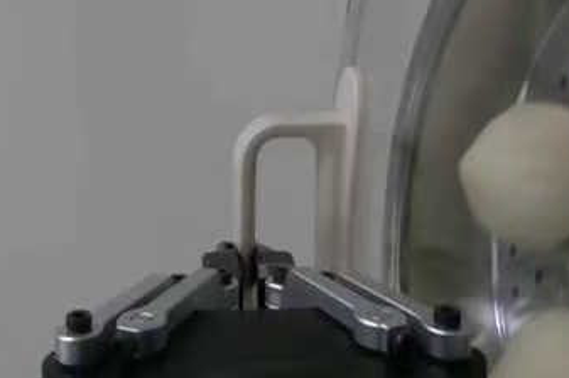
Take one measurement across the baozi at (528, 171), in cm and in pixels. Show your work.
Real size ≈ 7.6 cm
Endpoints: (528, 102), (528, 248)
Size in pixels = 248 - 102 = 146 px
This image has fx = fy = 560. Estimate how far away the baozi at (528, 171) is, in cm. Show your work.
Depth = focal length * real size / size in pixels = 560 * 7.6 / 146 = 29.2 cm
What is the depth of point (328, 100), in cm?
54.3
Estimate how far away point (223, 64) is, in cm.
54.1
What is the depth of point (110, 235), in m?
0.568
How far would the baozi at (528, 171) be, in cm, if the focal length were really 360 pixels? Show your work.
Depth = focal length * real size / size in pixels = 360 * 7.6 / 146 = 18.7 cm
